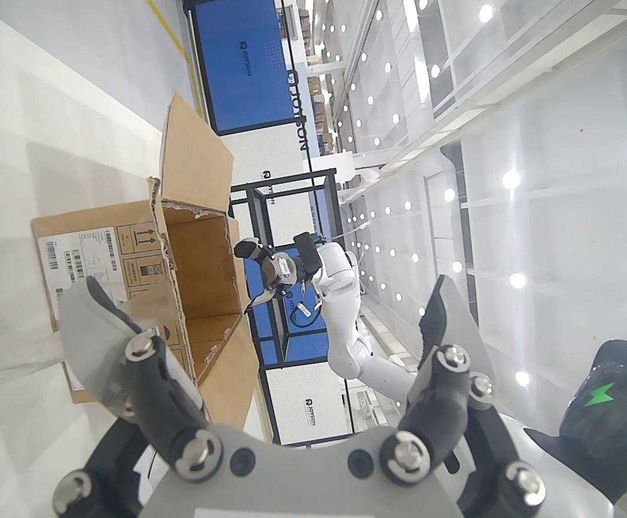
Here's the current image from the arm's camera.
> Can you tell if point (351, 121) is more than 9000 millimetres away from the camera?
No
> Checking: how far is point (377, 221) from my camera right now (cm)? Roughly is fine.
Approx. 684 centimetres
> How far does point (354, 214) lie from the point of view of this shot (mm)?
Approx. 6929 millimetres
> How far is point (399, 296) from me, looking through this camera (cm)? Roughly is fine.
Approx. 653 centimetres
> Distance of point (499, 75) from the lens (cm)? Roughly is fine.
Approx. 387 centimetres
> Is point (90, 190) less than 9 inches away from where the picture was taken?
No
